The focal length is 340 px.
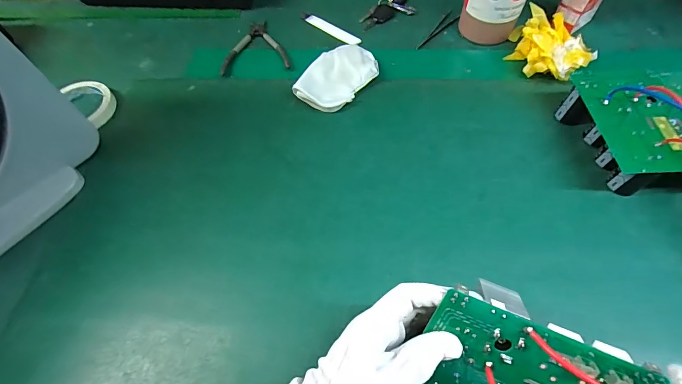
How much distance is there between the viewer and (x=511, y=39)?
1.799 feet

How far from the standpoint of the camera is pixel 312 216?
41.2cm

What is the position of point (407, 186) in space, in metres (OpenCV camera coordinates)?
(0.083, -0.007, 0.419)

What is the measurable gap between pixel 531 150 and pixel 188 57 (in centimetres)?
54.1

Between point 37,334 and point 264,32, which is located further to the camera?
point 264,32

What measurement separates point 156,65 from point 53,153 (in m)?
0.215

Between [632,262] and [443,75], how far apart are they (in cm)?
33.6

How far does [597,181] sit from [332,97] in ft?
1.180

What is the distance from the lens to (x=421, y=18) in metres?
0.591

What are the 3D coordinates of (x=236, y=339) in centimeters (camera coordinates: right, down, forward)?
(-10.7, 15.1, 34.4)

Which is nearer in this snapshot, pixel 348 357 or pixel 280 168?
pixel 348 357

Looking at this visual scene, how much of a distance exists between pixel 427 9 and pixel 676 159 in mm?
432

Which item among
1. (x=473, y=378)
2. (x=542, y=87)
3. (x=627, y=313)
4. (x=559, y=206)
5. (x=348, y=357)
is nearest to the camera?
(x=348, y=357)

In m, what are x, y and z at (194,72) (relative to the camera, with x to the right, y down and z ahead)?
(-0.231, -0.189, 0.530)

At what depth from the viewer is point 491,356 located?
0.824 feet

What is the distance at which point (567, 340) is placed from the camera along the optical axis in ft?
0.778

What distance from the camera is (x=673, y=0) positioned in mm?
583

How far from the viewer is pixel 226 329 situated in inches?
13.62

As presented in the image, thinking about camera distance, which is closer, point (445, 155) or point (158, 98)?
point (445, 155)

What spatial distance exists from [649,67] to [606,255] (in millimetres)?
268

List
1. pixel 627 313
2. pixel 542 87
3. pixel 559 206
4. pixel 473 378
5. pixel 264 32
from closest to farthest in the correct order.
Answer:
pixel 473 378
pixel 627 313
pixel 559 206
pixel 542 87
pixel 264 32

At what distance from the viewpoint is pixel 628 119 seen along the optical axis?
393 mm

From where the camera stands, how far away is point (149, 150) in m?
0.473
